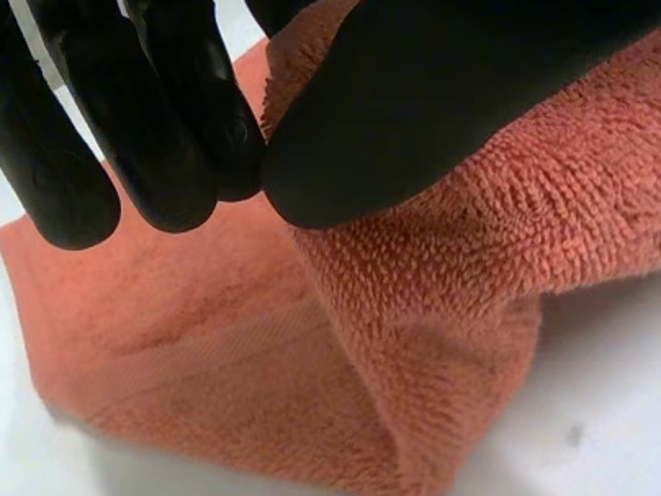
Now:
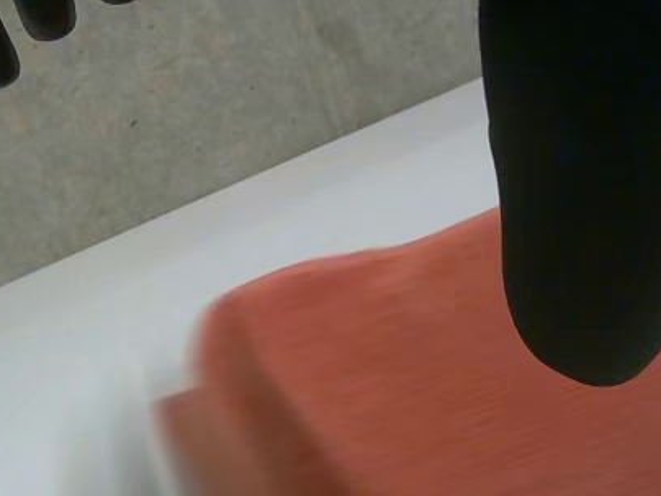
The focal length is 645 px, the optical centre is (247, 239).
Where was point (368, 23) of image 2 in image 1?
out of view
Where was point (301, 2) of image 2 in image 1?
out of view
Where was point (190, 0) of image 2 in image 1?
out of view
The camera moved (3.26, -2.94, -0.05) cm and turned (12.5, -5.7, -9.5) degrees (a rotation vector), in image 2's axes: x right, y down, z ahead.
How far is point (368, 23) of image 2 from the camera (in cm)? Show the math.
Same point in image 1: out of view, so can't triangulate
Depth ≈ 70.0 cm
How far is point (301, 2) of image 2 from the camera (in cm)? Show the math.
Same point in image 1: out of view, so can't triangulate
Depth ≈ 67.6 cm
